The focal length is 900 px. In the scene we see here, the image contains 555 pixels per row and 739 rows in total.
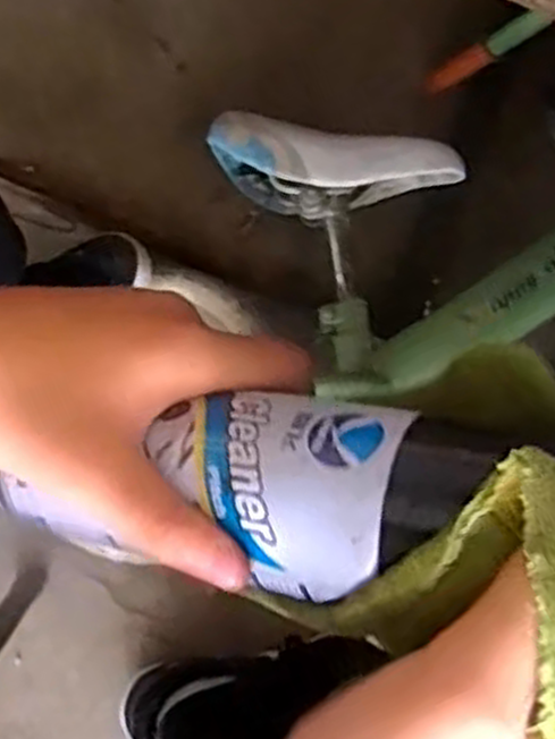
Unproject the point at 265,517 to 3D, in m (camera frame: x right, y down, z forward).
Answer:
(-0.005, 0.045, 0.281)

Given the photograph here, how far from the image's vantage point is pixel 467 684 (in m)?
0.234

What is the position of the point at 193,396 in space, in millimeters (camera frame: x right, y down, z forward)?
(-29, 9, 306)

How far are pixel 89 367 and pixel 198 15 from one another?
70.5 centimetres

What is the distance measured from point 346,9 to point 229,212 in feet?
0.767

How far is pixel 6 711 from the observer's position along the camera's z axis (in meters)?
0.797

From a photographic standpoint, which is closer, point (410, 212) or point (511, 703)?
point (511, 703)

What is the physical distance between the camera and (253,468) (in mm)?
284

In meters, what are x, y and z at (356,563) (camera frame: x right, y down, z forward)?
(0.023, 0.058, 0.278)

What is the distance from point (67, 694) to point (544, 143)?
2.259 feet

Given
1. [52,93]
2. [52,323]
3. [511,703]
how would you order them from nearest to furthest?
1. [511,703]
2. [52,323]
3. [52,93]

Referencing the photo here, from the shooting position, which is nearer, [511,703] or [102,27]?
[511,703]

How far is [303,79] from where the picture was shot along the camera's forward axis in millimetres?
912

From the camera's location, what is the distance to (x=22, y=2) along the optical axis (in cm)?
89.0

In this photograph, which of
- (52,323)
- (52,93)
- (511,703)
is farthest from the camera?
(52,93)

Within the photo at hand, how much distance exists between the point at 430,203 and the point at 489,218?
0.062m

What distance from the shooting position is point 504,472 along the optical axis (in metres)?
0.238

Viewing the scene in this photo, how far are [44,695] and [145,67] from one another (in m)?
0.608

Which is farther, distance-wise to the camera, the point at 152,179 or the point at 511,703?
the point at 152,179

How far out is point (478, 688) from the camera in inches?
9.13

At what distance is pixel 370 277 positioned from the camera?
979 millimetres

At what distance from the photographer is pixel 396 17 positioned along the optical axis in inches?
35.13

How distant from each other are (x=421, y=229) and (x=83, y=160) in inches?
14.13
